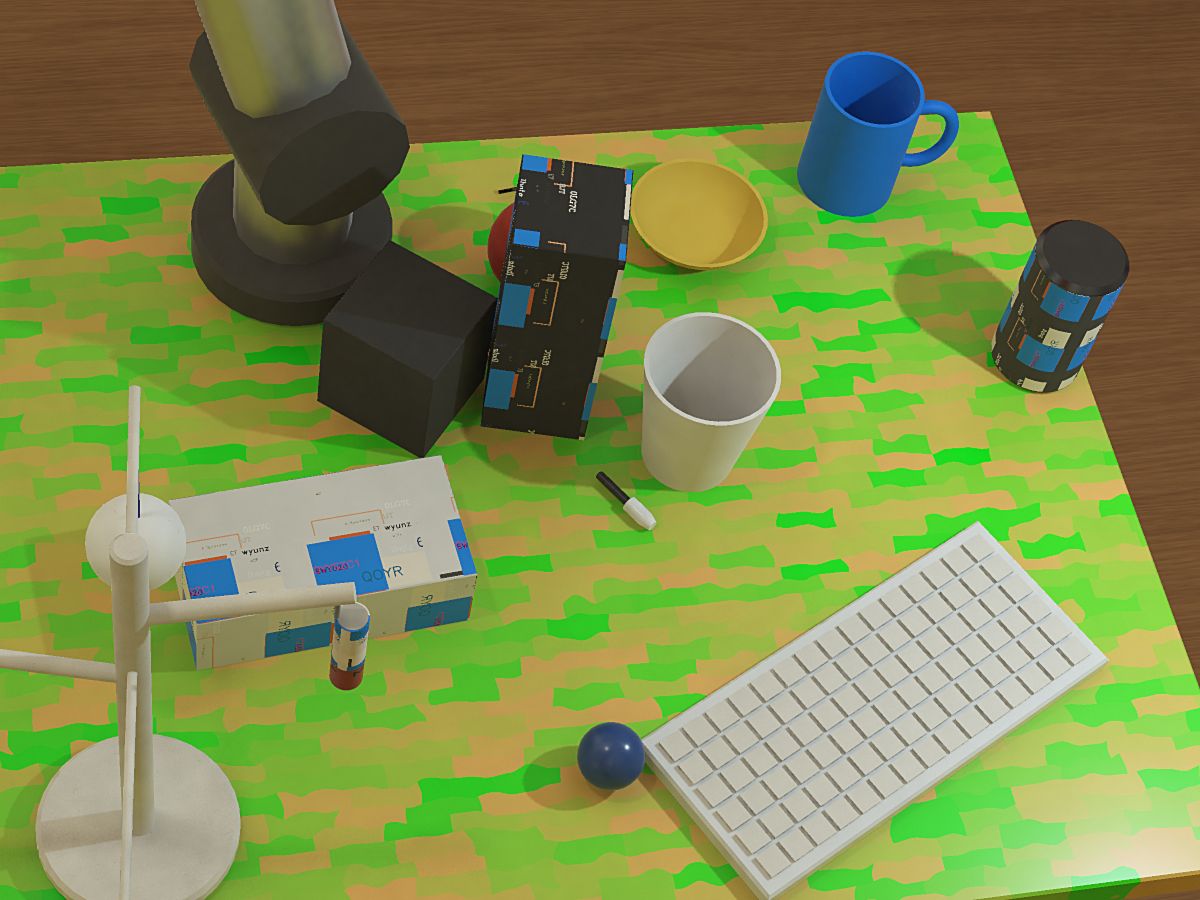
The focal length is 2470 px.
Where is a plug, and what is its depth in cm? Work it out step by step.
Pixel: (628, 503)
Endpoints: (599, 473), (652, 526)
Apparent span = √((652 − 599)² + (526 − 473)²) = 75 px
Physical span ≈ 5.3 cm
Depth = focal length × physical span / apparent span = 2470 × 5.3 / 75 = 174.5 cm
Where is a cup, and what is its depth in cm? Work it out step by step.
Pixel: (705, 387)
Endpoints: (708, 488), (714, 313)
Apparent span = √((714 − 708)² + (488 − 313)²) = 175 px
Physical span ≈ 11.9 cm
Depth = focal length × physical span / apparent span = 2470 × 11.9 / 175 = 168.0 cm
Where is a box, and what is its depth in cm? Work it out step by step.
Pixel: (556, 296)
Endpoints: (499, 288), (614, 307)
Apparent span = √((614 − 499)² + (307 − 288)²) = 117 px
Physical span ≈ 7.4 cm
Depth = focal length × physical span / apparent span = 2470 × 7.4 / 117 = 156.2 cm
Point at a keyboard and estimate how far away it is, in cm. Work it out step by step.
Pixel: (869, 710)
Endpoints: (817, 626), (931, 788)
Apparent span = √((931 − 817)² + (788 − 626)²) = 198 px
Physical span ≈ 13.1 cm
Depth = focal length × physical span / apparent span = 2470 × 13.1 / 198 = 163.4 cm
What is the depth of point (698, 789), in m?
1.533
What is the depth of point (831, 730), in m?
1.573
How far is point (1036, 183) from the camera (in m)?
3.090
